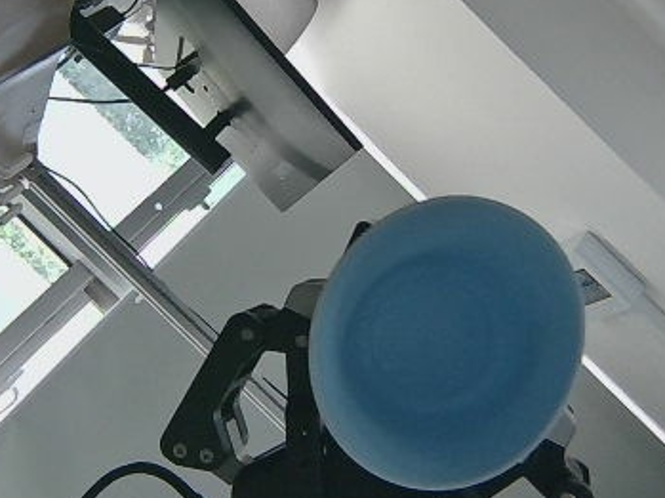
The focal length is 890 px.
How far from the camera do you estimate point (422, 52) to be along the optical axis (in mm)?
2508

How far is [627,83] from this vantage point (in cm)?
235.8

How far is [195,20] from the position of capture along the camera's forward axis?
1.058 metres

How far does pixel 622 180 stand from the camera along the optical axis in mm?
2370

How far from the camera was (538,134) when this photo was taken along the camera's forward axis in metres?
2.449

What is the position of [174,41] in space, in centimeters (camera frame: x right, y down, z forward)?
(-21.4, -28.1, 117.9)

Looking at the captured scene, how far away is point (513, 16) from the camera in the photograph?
2.302m

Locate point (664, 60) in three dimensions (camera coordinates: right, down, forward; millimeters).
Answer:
(903, -514, 2404)

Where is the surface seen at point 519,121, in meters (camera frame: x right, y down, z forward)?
(0.518, -0.355, 2.455)

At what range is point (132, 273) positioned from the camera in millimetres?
1359

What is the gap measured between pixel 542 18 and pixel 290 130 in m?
1.460

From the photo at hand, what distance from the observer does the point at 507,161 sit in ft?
8.590

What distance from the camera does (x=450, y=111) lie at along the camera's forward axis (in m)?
2.617
